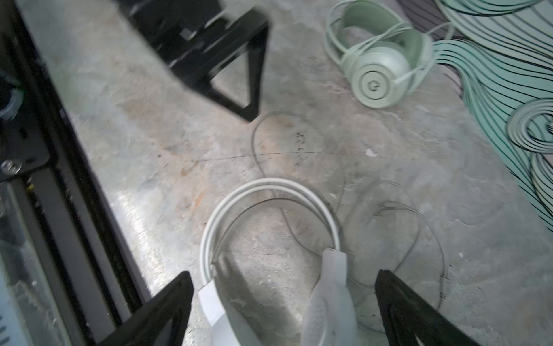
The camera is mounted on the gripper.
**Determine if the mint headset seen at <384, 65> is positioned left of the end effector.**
No.

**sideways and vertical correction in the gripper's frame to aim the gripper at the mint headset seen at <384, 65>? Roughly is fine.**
Go 16 cm right and 9 cm up.

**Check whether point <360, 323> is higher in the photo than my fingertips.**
No.

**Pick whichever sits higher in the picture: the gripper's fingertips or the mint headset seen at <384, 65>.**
The mint headset seen at <384, 65> is higher in the picture.

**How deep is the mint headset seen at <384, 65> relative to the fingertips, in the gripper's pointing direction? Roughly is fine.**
Around 28 cm to go.

